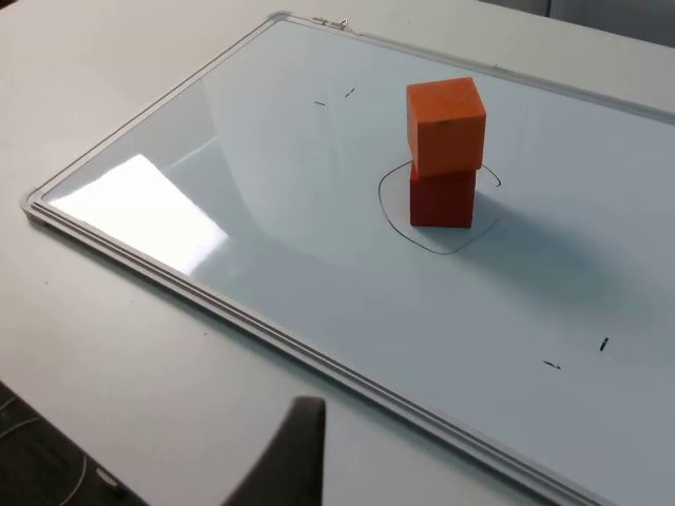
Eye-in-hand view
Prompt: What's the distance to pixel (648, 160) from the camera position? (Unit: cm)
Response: ~55.6 centimeters

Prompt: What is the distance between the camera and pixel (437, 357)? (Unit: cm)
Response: ~44.1 centimeters

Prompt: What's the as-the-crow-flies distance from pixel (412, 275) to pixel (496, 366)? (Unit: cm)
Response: ~9.8 centimeters

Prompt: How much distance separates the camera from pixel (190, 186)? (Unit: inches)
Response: ~23.2 inches

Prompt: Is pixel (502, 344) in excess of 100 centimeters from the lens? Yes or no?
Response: no

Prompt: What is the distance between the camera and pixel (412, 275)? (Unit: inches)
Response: ~19.4 inches

